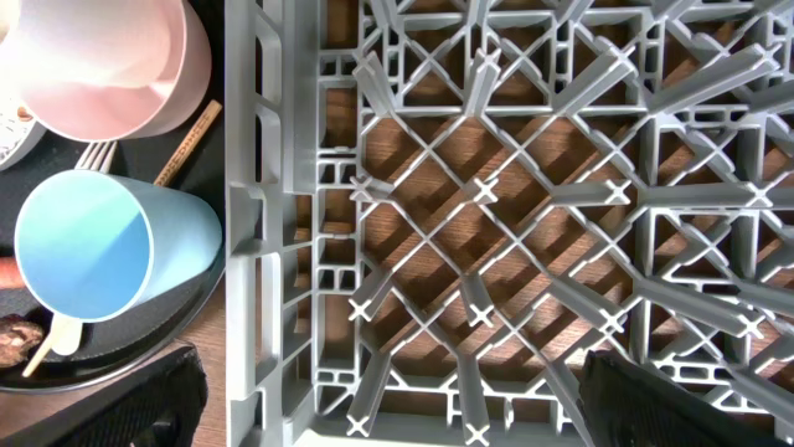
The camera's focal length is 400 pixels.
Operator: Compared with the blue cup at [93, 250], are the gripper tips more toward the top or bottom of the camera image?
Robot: bottom
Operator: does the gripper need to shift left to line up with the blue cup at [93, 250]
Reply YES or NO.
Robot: YES
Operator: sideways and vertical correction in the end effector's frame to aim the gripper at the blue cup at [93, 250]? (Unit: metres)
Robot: left 0.181 m and down 0.043 m
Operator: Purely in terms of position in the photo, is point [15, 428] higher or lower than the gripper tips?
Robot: lower
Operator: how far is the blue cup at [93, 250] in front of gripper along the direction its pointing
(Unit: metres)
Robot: 0.138 m
